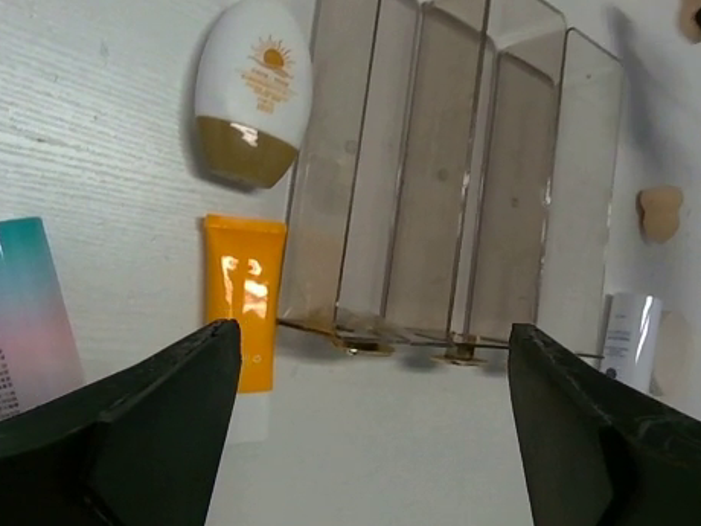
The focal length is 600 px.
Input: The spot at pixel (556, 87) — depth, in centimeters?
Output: 46.8
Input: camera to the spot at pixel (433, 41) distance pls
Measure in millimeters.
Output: 402
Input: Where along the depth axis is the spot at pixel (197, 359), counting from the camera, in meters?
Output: 0.121
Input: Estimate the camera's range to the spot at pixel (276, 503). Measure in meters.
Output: 0.340
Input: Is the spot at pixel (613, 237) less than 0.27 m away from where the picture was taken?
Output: nope
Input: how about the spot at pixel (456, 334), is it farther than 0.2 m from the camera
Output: yep
